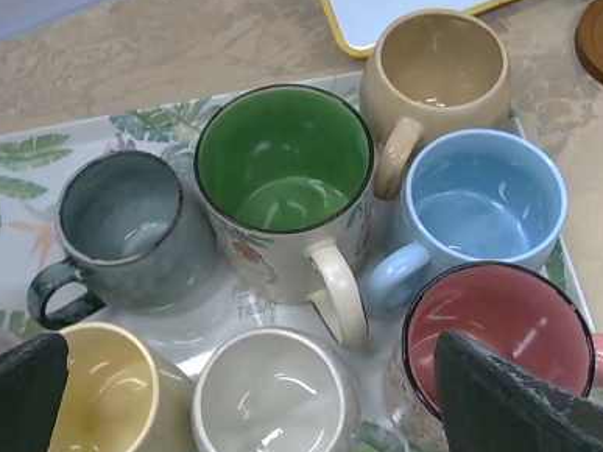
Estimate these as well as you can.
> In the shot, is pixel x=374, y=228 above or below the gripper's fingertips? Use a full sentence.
Pixel x=374, y=228 appears above the gripper's fingertips in the shot.
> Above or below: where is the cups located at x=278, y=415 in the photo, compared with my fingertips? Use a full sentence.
The cups located at x=278, y=415 appears below the fingertips in the photo.
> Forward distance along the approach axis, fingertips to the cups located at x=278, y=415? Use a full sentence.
The fingertips would draw even with the cups located at x=278, y=415 after a forward move of 9.8 cm.
